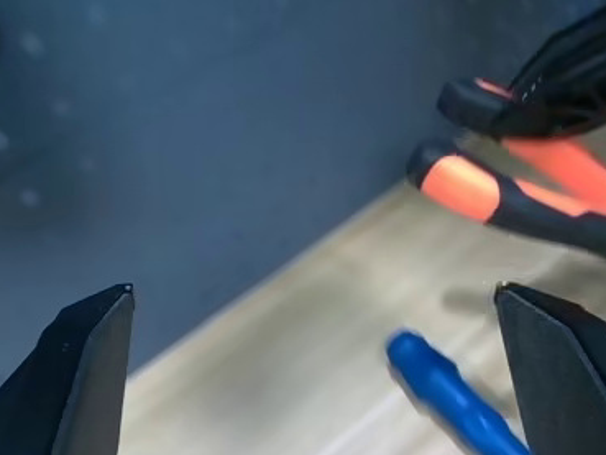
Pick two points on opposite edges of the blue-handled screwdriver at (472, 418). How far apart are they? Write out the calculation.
True size ≈ 1.8 cm
Endpoints: (457, 434), (487, 404)
Size in the image = √((487 - 457)² + (434 - 404)²) = 42 px
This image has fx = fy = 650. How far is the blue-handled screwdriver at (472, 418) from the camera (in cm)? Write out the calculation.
Depth = focal length × true size / size in the image = 650 × 1.8 / 42 = 27.9 cm
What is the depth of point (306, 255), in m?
0.365
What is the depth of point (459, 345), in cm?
31.4
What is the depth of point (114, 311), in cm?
11.4
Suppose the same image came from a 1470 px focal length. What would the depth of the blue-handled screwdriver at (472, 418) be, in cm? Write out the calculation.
Depth = focal length × true size / size in the image = 1470 × 1.8 / 42 = 63.0 cm
